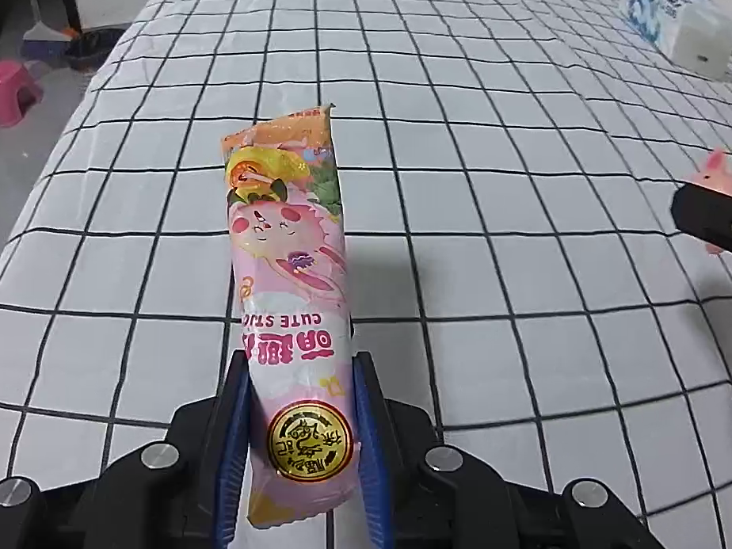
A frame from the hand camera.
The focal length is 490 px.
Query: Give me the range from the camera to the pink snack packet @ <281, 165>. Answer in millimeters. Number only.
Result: 151
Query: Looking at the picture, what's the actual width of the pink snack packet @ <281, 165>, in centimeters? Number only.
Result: 2.7
